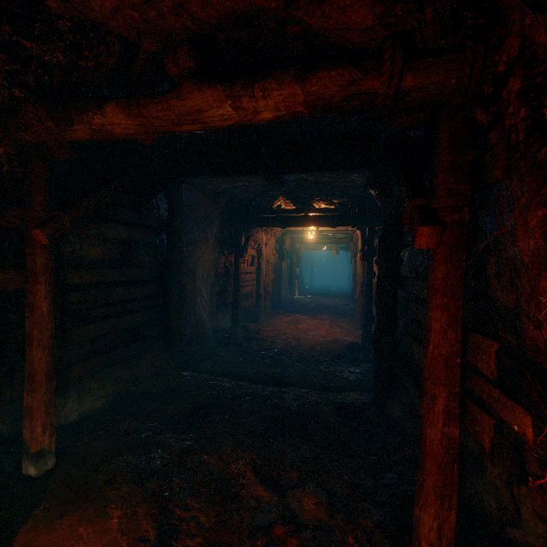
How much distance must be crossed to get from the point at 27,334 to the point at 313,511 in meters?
3.63

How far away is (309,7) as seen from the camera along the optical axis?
1963 millimetres

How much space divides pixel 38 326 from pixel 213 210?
511 cm

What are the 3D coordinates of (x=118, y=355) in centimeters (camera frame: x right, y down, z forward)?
(-255, 135, 449)

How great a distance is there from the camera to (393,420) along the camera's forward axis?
4.16 m

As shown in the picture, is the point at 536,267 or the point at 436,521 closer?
the point at 536,267

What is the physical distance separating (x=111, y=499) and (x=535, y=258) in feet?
13.7

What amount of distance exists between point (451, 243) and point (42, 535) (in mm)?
4187

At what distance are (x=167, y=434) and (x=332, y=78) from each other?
15.1ft

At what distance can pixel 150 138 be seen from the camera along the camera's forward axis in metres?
2.53

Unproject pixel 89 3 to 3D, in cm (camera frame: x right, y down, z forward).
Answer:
(-145, -213, 216)

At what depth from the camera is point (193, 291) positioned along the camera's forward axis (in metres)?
6.92

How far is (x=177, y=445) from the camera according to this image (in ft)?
11.8

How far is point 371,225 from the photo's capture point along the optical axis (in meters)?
7.73

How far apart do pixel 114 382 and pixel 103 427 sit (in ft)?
2.76

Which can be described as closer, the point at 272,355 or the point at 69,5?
the point at 69,5

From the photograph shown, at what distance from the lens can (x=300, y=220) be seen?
8.17 m

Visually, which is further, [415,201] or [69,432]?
[69,432]

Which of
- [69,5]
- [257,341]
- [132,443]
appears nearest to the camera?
[69,5]

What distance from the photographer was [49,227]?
3041mm

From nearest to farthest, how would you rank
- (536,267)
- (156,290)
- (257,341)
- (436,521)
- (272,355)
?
(536,267)
(436,521)
(156,290)
(272,355)
(257,341)

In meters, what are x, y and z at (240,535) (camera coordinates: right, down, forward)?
(-0.30, 2.39, 2.49)

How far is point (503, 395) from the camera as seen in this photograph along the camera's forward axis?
5.33 feet
